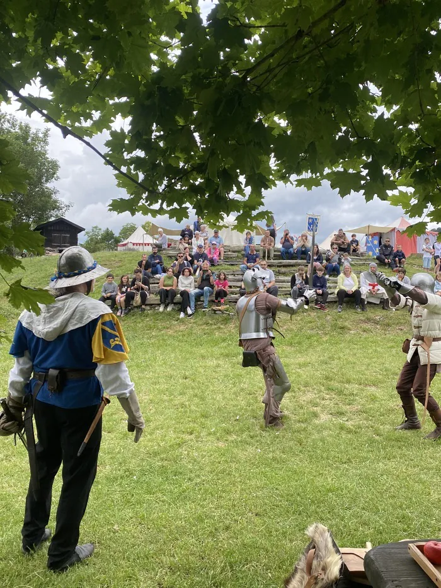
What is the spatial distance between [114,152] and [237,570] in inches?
114

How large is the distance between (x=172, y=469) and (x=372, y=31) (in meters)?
4.07

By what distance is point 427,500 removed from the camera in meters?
3.61

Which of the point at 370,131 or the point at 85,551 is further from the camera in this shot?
the point at 85,551

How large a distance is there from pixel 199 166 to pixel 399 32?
124 cm

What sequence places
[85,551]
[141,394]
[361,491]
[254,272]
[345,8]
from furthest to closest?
1. [141,394]
2. [254,272]
3. [361,491]
4. [85,551]
5. [345,8]

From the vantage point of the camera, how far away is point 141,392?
686cm

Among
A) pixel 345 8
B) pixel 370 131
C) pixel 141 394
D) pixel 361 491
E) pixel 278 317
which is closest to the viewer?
pixel 345 8

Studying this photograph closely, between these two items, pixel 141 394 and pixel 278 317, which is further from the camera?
pixel 278 317

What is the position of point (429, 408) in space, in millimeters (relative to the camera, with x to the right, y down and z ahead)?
(2577, 1415, 4910)

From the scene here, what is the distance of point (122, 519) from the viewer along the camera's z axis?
10.9ft

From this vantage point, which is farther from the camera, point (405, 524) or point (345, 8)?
point (405, 524)

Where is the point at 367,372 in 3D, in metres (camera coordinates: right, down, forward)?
(2.91, 1.55, 7.88)

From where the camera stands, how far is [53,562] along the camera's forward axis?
2.68 meters

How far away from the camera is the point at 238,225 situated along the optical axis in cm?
320

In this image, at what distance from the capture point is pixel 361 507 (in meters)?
3.51

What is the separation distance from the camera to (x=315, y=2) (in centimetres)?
206

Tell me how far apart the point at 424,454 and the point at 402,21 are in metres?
4.31

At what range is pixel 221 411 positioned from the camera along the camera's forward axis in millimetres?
5973

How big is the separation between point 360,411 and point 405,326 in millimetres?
5778

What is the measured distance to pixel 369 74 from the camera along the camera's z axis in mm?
2061

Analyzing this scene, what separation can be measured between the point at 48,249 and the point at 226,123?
28031 mm

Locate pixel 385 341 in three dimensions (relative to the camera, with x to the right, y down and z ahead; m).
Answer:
(4.10, 1.19, 9.87)
